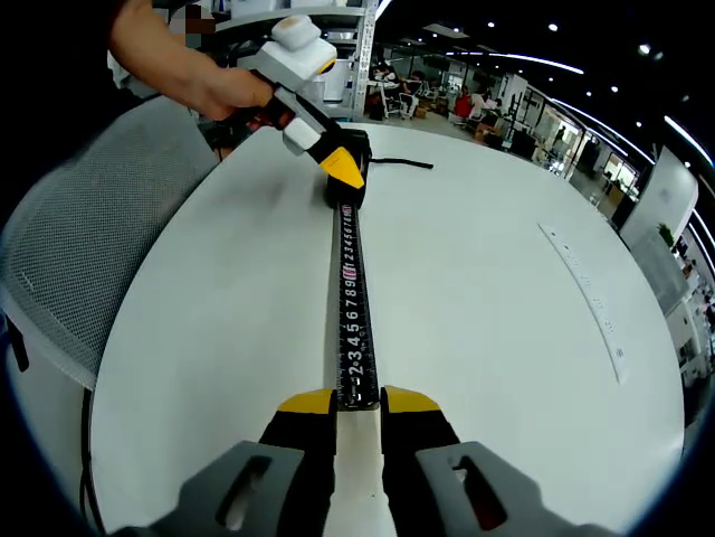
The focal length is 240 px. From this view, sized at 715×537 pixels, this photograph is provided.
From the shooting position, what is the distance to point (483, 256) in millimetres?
245

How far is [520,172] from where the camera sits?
1.668 ft

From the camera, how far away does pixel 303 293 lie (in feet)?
0.622

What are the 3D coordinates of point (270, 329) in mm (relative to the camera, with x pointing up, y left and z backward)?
(-39, 68, -166)

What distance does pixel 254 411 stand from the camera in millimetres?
125

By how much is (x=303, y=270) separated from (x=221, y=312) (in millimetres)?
81

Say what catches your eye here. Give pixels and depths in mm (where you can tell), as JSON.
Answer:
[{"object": "blade", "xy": [350, 302], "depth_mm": 161}, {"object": "grey mesh chair", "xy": [77, 257]}]

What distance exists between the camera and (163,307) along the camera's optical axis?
0.160 meters

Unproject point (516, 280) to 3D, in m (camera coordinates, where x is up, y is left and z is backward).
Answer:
(-0.004, -0.176, -0.227)

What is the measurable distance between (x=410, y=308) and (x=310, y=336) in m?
0.084

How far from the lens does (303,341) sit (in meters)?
0.163

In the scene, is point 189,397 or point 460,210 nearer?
point 189,397

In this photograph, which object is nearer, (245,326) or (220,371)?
(220,371)

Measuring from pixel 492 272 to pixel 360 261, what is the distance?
0.147m

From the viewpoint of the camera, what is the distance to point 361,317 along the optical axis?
0.152 m

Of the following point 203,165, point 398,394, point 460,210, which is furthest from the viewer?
point 203,165

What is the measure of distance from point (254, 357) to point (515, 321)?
22.9 centimetres

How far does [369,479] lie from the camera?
105 mm
